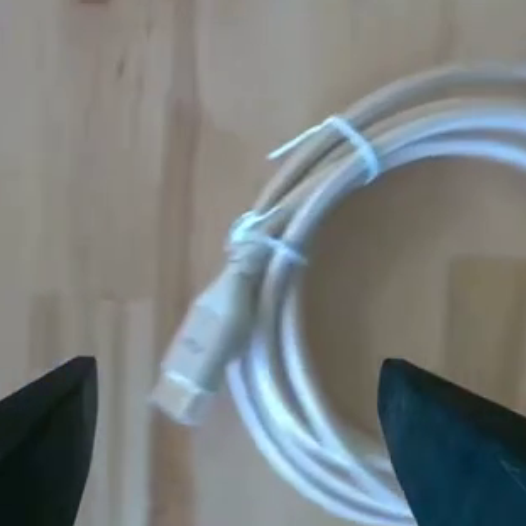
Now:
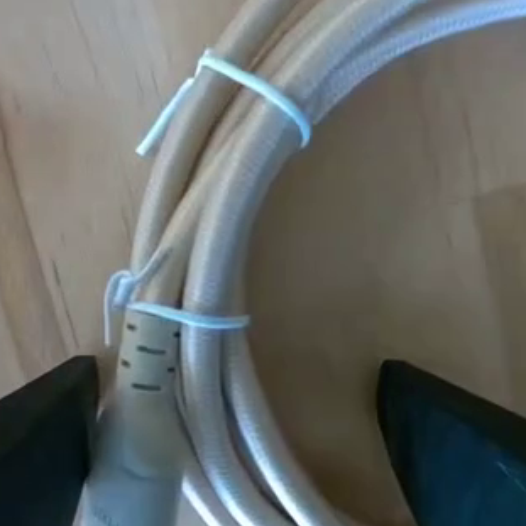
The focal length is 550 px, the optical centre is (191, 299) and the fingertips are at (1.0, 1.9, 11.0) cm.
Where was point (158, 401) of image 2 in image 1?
[248, 286]
